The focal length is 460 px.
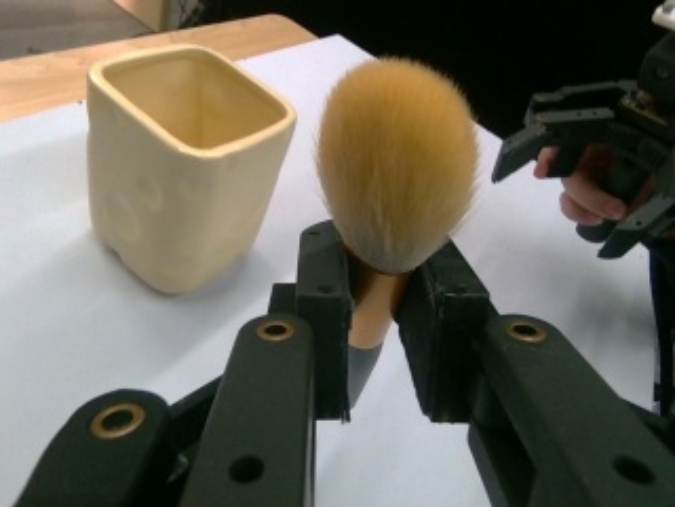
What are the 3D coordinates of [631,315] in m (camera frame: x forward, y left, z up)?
(0.424, -0.269, -0.057)

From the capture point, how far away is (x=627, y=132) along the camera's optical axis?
27.6cm

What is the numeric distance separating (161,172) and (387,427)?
0.607 ft

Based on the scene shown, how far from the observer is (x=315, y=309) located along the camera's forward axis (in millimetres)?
79

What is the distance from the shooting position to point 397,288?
9.6 centimetres

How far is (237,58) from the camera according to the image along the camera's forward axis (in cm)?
53.9

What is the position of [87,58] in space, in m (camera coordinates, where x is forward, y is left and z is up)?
(0.436, 0.243, 0.190)

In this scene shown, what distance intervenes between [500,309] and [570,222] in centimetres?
19.3

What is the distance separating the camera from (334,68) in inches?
21.94

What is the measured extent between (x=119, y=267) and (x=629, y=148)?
318 millimetres

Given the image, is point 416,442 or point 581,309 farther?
point 581,309

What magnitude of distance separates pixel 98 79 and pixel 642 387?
0.43m

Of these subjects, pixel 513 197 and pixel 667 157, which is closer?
pixel 667 157

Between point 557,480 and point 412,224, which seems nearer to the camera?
point 557,480

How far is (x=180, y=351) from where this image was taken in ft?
0.82

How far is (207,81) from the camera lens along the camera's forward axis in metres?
0.27

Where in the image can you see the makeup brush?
(397, 159)

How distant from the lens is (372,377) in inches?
11.21
